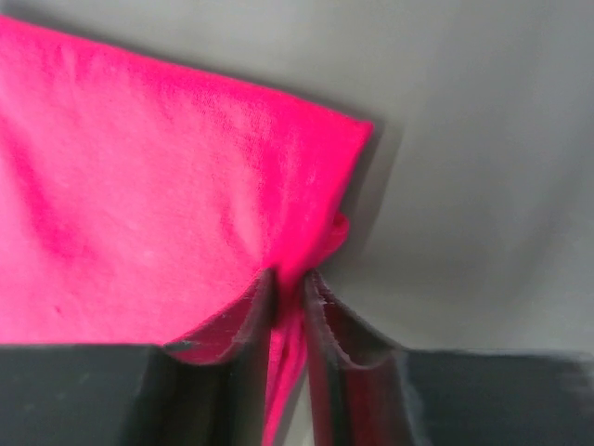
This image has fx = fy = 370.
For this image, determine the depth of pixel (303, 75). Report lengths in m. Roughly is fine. 0.13
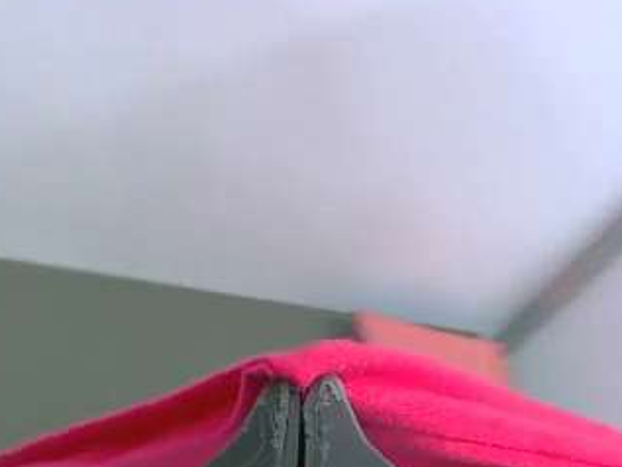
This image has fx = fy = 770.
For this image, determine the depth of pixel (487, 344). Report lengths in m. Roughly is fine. 1.12
